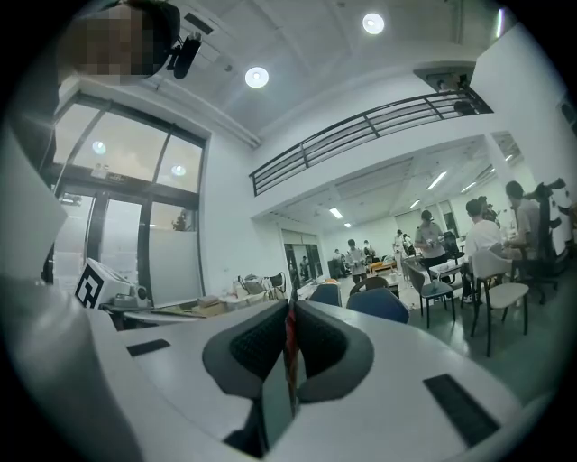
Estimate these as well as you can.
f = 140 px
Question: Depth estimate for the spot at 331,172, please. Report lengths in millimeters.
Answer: Approx. 2489 millimeters

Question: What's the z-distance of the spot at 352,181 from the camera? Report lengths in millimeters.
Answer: Approx. 3041 millimeters

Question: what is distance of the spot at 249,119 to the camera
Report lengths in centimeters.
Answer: Approx. 332.5 centimeters

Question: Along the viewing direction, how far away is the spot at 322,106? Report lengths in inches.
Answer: Approx. 116.7 inches

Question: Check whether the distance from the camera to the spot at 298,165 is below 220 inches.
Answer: Yes

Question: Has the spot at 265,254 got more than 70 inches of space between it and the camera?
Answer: Yes

